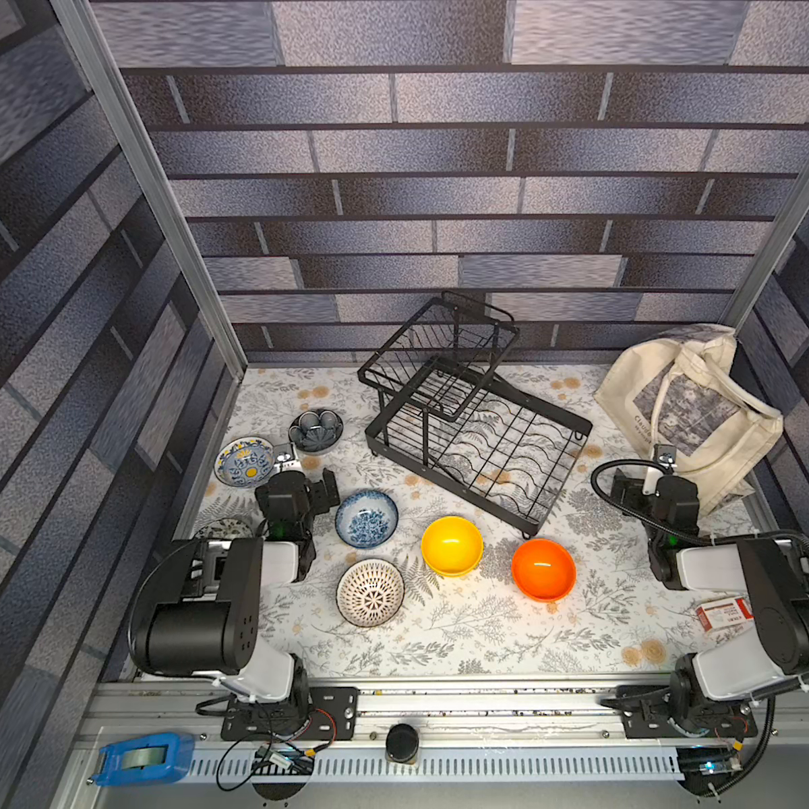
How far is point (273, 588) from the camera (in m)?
0.884
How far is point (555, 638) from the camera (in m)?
0.829
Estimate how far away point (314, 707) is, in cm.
75.6
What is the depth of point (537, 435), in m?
1.095
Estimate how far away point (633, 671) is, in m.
0.799
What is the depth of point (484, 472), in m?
1.022
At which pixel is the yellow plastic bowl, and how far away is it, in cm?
(451, 546), 91.0 cm
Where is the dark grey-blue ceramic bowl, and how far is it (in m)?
(313, 429), 1.082 m
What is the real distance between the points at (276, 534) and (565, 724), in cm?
53.0
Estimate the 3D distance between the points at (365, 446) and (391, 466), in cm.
7.7
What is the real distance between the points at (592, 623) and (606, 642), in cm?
3.5
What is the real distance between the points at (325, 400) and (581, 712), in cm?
81.6
